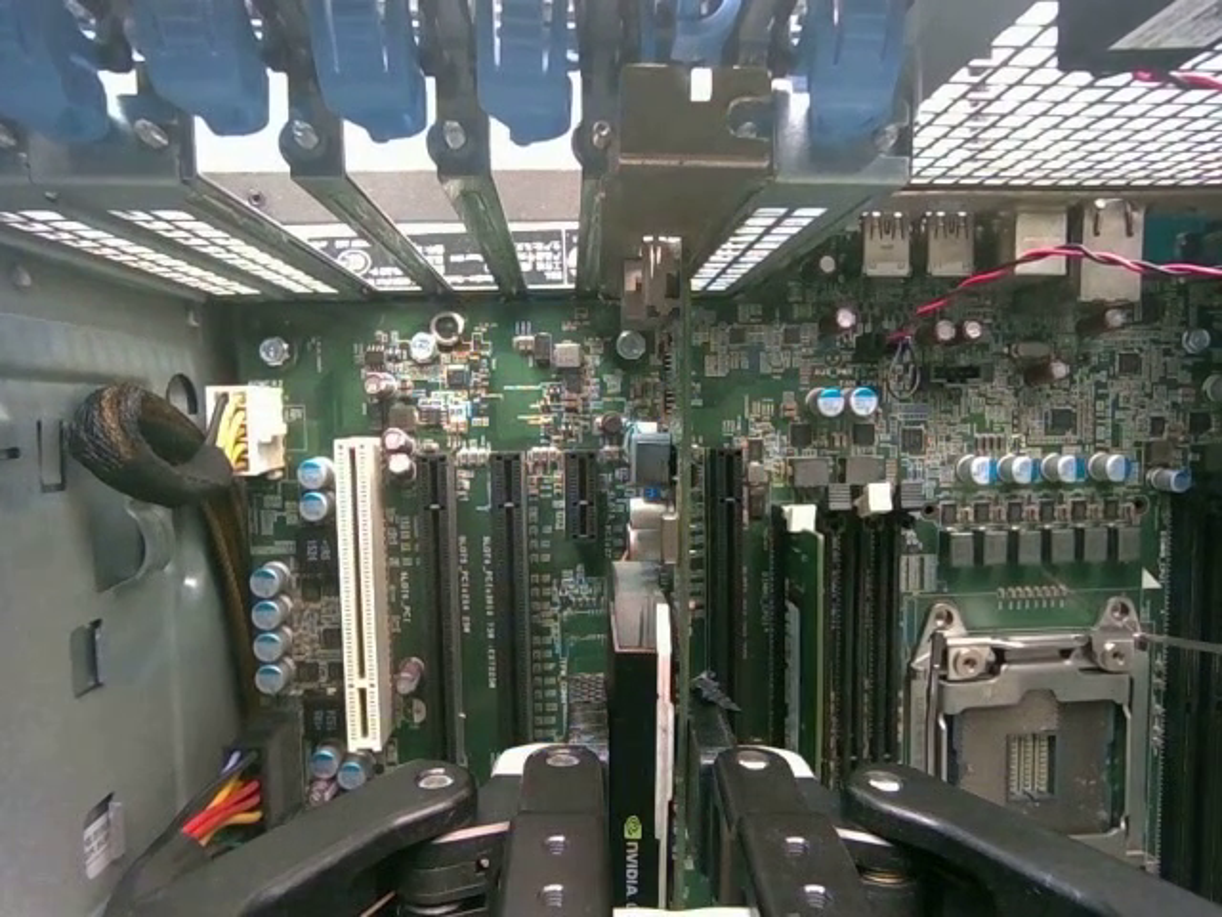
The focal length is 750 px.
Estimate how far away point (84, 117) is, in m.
0.095
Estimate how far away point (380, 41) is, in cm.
8.9
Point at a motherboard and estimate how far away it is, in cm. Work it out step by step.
Pixel: (919, 511)
Edges: (249, 490), (1166, 561)
Size in the image = √((1166 − 249)² + (561 − 490)²) = 920 px
True size ≈ 27.4 cm
Distance = focal length × true size / size in the image = 750 × 27.4 / 920 = 22.3 cm
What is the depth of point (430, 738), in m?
0.217
